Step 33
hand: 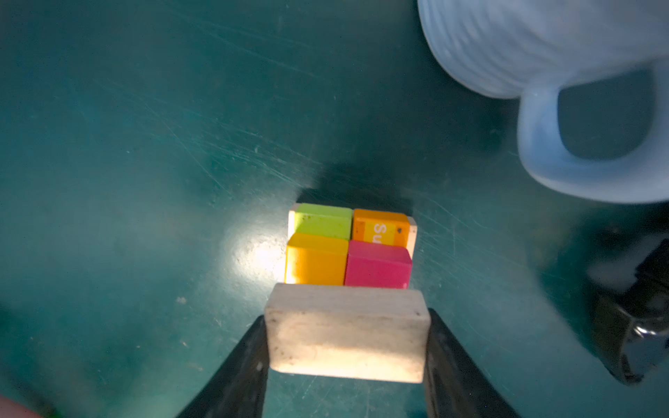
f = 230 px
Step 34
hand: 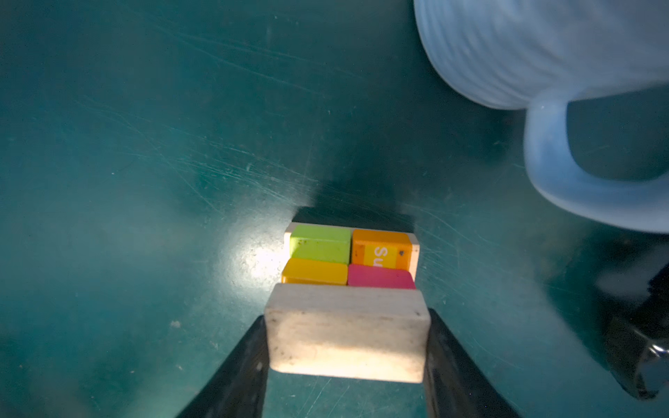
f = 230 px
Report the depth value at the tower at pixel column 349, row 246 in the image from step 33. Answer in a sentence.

Looking through the camera, the tower at pixel column 349, row 246 in the image from step 33 is about 0.116 m away.

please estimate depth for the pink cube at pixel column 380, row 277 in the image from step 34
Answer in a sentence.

The pink cube at pixel column 380, row 277 in the image from step 34 has a depth from the camera of 0.107 m.

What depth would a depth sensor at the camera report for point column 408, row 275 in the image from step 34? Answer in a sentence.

The range from the camera to point column 408, row 275 in the image from step 34 is 0.110 m.

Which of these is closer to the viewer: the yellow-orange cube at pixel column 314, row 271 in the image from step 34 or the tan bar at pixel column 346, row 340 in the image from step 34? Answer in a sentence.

Of the yellow-orange cube at pixel column 314, row 271 in the image from step 34 and the tan bar at pixel column 346, row 340 in the image from step 34, the lower depth value goes to the tan bar.

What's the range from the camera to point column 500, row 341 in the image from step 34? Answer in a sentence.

By my estimate, point column 500, row 341 in the image from step 34 is 0.154 m from the camera.

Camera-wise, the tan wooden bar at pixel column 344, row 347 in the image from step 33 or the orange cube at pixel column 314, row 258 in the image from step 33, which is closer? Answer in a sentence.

Of the tan wooden bar at pixel column 344, row 347 in the image from step 33 and the orange cube at pixel column 314, row 258 in the image from step 33, the lower depth value goes to the tan wooden bar.

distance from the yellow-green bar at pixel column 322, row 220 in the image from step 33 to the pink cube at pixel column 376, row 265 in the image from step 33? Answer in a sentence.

From the yellow-green bar at pixel column 322, row 220 in the image from step 33 to the pink cube at pixel column 376, row 265 in the image from step 33 it is 0.034 m.

